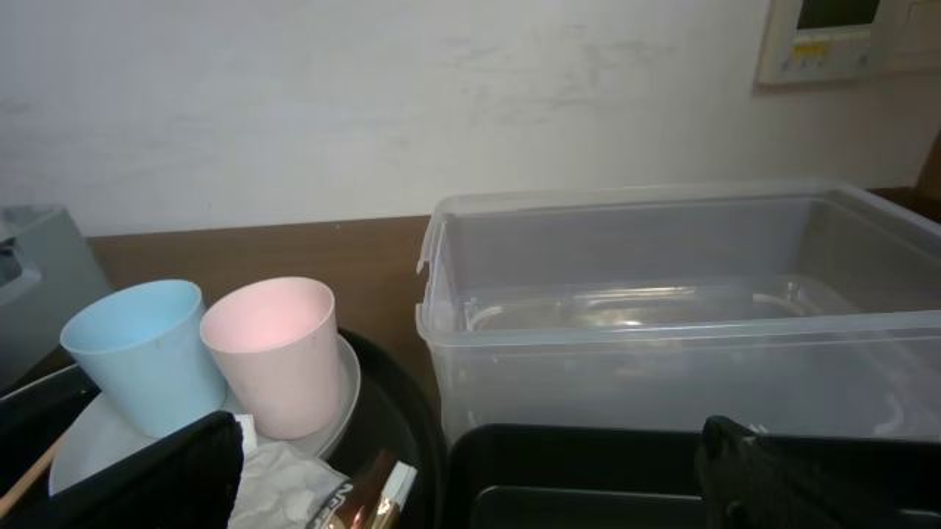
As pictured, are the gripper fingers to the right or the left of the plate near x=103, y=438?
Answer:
right
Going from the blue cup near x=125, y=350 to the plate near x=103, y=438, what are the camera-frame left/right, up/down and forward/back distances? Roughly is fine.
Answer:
2 in left, then 3 in down, then 2 in forward
